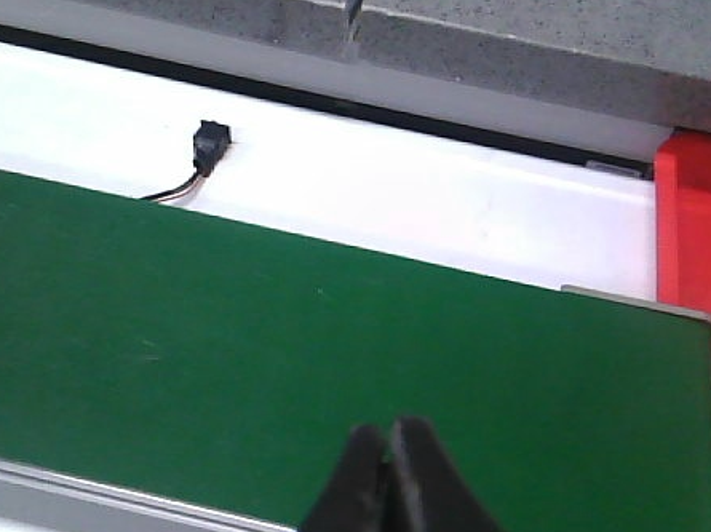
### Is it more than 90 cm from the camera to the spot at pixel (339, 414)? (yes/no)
no

